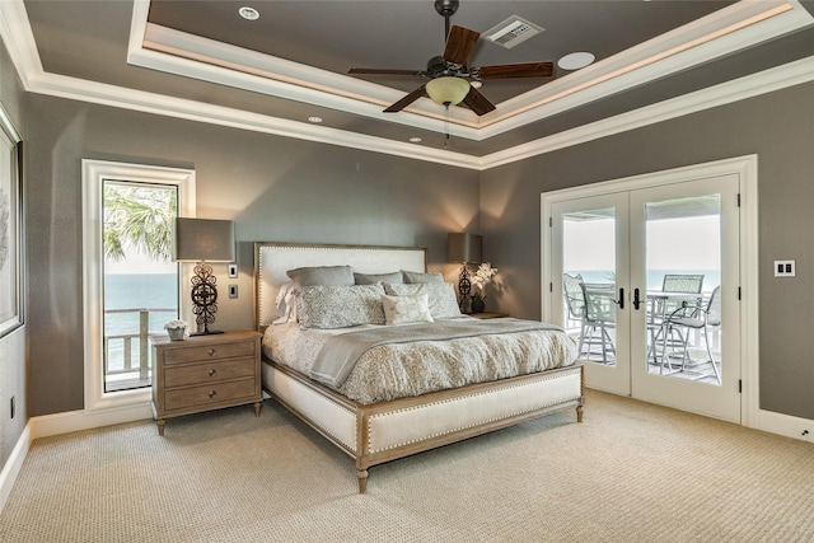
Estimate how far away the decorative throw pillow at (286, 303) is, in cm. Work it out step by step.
Opposite edges: (287, 283), (285, 322)
Physical size ≈ 37.5 cm
Size in the image = sqrt((287 - 285)^2 + (322 - 283)^2) = 39 px
Focal length ≈ 450 px
Distance from the camera = focal length * physical size / size in the image = 450 * 37.5 / 39 = 432.7 cm
